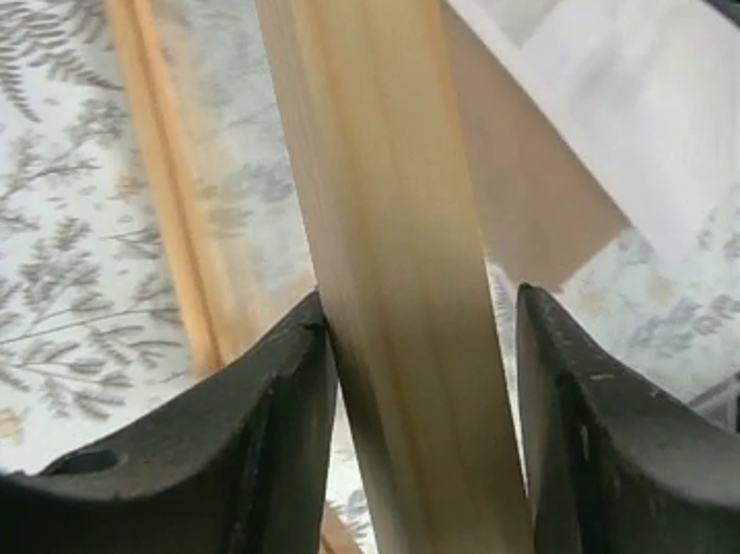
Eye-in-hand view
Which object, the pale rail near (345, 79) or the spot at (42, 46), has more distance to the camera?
The spot at (42, 46).
